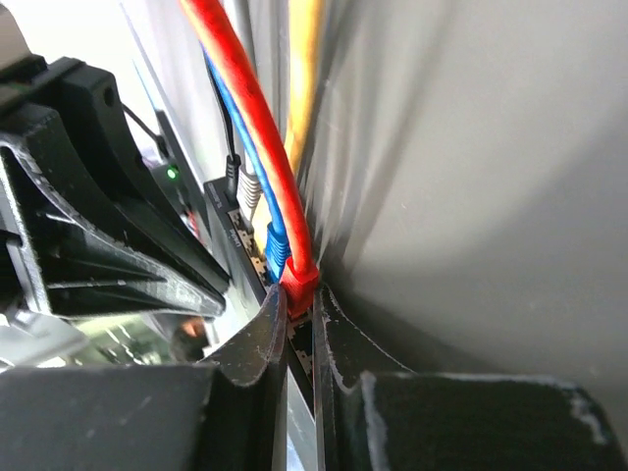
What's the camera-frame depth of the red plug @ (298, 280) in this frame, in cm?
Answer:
The red plug @ (298, 280) sits 12.5 centimetres from the camera.
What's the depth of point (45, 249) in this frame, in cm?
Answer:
Point (45, 249) sits 15.9 centimetres from the camera.
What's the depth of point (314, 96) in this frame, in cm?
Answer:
Point (314, 96) sits 10.4 centimetres from the camera.
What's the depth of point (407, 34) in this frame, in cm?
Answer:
Point (407, 34) sits 6.6 centimetres from the camera.
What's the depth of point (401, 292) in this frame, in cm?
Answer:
Point (401, 292) sits 9.8 centimetres from the camera.
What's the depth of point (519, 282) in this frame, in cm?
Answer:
Point (519, 282) sits 6.2 centimetres from the camera.
